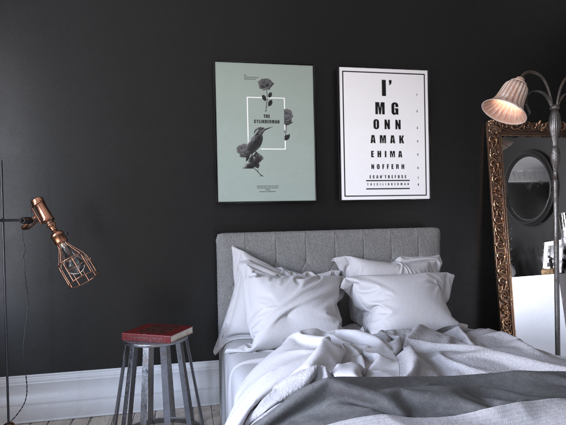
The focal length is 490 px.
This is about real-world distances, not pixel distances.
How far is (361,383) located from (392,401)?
0.13 m

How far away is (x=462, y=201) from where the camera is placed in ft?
13.6

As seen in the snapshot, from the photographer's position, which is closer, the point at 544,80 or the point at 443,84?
the point at 544,80

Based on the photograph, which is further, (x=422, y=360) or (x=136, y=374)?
(x=136, y=374)

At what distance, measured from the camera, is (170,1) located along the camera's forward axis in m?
3.65

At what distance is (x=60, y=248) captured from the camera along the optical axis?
277 centimetres

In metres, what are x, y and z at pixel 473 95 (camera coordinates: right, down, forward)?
(1.61, -1.07, 4.15)

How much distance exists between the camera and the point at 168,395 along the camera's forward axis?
290 cm

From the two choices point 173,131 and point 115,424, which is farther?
point 173,131

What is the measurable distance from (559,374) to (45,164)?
3354 mm

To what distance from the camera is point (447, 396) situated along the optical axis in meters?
1.75

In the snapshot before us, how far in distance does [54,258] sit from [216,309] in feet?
3.99

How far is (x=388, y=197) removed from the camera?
3.95m

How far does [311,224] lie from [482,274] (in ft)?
5.15

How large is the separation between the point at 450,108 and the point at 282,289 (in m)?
2.19

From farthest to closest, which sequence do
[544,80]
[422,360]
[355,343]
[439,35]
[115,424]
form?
1. [439,35]
2. [544,80]
3. [115,424]
4. [355,343]
5. [422,360]

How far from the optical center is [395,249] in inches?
151

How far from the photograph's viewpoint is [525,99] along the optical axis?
135 inches

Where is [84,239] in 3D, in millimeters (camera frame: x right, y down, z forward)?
(-1435, 123, 3549)

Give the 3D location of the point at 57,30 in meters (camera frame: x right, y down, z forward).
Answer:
(-1.61, -1.37, 3.50)

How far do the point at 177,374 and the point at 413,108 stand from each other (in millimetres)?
2794

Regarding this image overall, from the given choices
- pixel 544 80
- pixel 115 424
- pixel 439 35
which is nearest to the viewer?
pixel 115 424

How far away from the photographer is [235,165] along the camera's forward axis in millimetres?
3710
